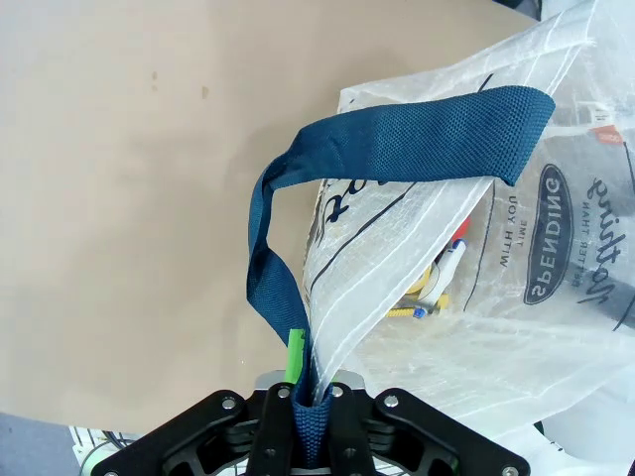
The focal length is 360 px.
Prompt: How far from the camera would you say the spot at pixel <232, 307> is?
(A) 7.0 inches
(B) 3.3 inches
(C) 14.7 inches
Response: C

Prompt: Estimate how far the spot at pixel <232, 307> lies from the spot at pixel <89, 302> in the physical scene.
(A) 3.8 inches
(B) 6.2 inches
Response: B

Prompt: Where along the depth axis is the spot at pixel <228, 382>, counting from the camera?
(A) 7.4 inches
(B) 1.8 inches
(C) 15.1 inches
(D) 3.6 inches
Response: C

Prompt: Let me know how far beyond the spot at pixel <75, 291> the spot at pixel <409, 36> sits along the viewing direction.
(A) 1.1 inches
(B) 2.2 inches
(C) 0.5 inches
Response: B

